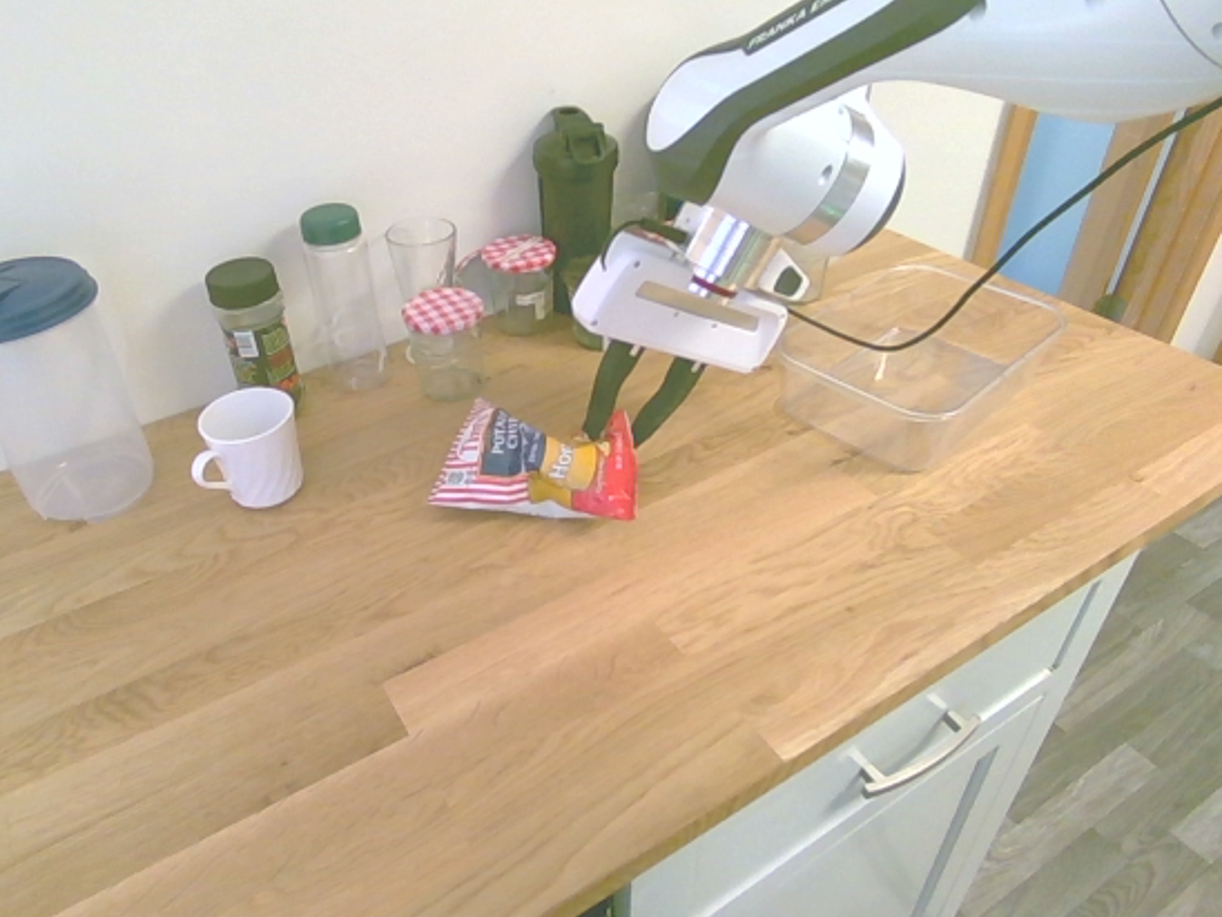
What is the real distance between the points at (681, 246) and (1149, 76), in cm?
34.4
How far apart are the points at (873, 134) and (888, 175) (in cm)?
2.8
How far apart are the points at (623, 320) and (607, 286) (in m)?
0.036
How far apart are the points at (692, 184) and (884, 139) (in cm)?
13.1
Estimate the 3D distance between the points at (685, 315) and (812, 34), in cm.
28.0
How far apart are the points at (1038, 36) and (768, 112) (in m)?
0.142
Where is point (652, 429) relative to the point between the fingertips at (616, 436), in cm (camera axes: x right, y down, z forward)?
3.2, -0.6, -0.2
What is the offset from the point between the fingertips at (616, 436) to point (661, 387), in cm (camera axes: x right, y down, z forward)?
4.0, -4.4, -0.4
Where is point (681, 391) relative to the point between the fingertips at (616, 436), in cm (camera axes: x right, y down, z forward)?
5.5, -3.9, -1.6
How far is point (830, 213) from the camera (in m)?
0.575
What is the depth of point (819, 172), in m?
0.559
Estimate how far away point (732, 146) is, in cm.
53.6
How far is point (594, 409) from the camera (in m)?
0.767
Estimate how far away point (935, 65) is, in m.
0.427
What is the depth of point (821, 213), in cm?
57.5
